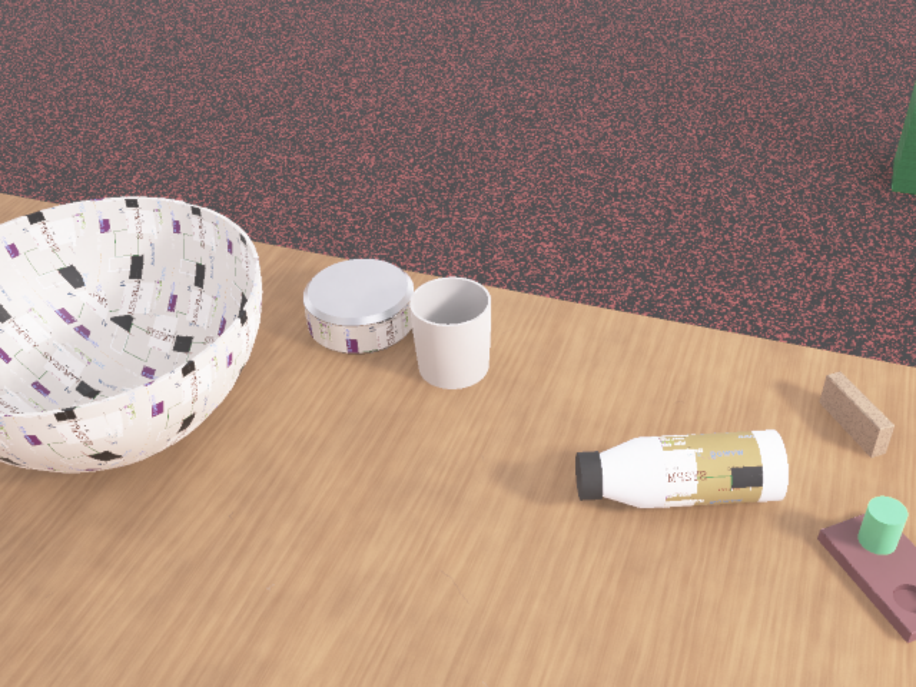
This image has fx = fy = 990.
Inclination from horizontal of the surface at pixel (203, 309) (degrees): 51
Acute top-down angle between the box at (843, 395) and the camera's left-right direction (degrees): 71
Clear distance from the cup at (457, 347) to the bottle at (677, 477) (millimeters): 116
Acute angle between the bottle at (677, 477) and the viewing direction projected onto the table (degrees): 89
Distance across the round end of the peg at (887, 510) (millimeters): 22
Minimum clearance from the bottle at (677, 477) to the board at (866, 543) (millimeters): 28
